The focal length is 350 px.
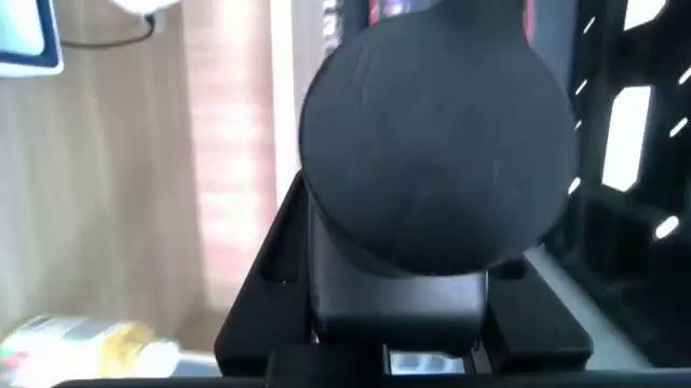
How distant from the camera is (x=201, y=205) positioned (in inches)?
27.96

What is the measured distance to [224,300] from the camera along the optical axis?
0.753m

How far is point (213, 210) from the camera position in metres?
0.714

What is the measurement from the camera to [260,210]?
69.7cm

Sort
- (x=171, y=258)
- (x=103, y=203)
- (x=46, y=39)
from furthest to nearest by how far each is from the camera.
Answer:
(x=171, y=258), (x=103, y=203), (x=46, y=39)

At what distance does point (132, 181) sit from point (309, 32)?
348 millimetres

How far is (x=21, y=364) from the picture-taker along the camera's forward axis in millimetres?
371

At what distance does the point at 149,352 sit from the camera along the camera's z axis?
0.350 meters

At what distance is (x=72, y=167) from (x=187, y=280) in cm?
30.7

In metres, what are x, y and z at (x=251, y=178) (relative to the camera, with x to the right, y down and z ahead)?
(-0.178, -0.025, 0.685)

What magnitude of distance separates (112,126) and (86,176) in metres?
0.081

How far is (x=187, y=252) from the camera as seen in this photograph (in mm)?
667

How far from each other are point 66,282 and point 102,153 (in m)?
0.173

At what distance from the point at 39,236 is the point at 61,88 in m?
0.178

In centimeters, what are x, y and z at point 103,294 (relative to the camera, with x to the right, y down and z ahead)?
(-33.5, 14.5, 49.0)

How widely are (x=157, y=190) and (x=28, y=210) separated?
0.651 ft

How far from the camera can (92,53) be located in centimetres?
46.5

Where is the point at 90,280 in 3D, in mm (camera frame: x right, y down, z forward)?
(-338, 120, 469)

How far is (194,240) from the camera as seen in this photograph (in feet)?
2.261

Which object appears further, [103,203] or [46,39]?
[103,203]

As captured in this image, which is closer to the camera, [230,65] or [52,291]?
[52,291]

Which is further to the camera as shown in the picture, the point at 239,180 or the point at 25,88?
the point at 239,180

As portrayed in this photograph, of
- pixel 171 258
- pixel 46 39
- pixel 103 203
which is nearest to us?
pixel 46 39
